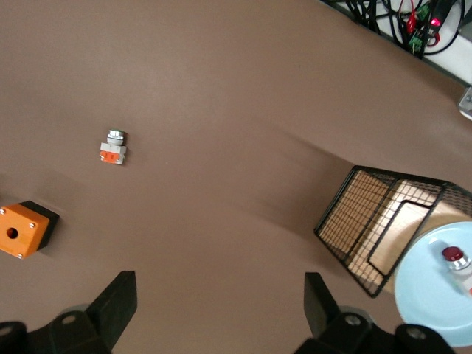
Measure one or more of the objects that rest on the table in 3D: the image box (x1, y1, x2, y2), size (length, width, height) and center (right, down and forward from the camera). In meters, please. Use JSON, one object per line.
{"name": "white orange switch", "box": [100, 129, 127, 164], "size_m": [0.063, 0.042, 0.028], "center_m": [-0.229, -0.058, 0.544]}

